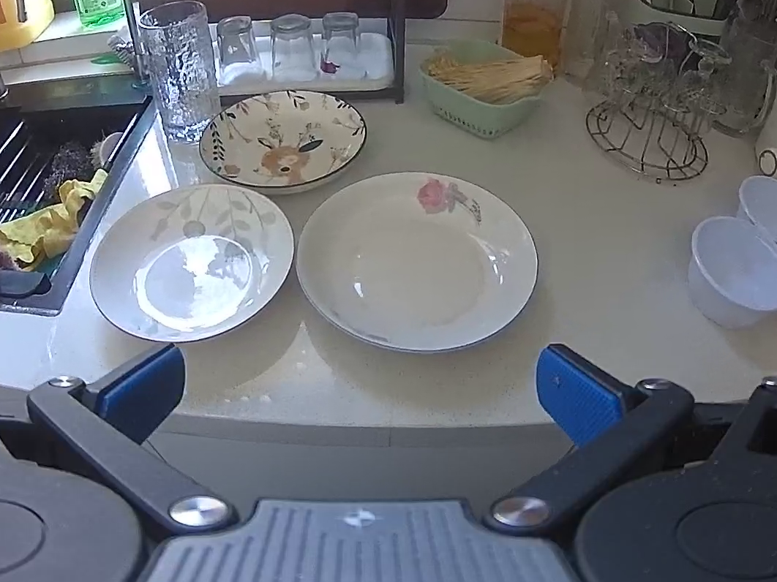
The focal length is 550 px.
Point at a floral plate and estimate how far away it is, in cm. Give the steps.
Position in the image: (279, 143)
Endpoints: (199, 146), (365, 138)
Span in pixels = √((365 − 199)² + (146 − 138)²) = 166 px
Physical span ≈ 18.5 cm
Depth = focal length × physical span ÷ span in pixels = 550 × 18.5 ÷ 166 = 61.3 cm
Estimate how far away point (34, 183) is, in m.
0.722
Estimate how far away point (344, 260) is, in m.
0.480
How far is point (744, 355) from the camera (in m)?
0.400
